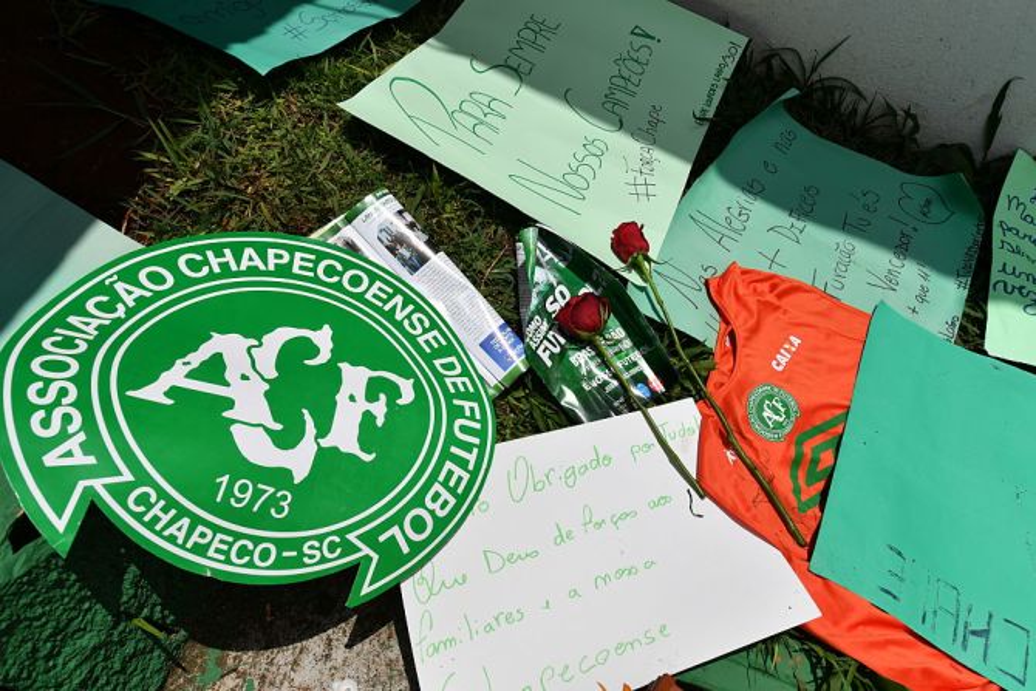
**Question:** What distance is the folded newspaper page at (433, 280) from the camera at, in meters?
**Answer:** 1.404

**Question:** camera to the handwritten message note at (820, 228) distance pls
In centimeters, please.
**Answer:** 158.1

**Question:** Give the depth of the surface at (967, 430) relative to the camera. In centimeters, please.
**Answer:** 145.3

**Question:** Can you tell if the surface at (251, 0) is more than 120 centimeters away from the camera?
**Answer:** yes

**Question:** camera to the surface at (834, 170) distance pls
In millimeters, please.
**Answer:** 1631

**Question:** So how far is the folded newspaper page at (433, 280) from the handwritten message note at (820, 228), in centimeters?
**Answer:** 59.8

